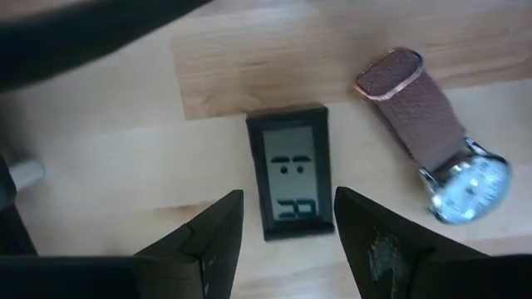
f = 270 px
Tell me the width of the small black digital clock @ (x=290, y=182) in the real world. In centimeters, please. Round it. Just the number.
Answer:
3
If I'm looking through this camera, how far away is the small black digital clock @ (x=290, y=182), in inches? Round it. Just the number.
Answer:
5
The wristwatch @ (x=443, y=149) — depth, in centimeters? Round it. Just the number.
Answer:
12
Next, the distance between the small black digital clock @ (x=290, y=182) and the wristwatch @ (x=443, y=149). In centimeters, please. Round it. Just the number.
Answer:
7
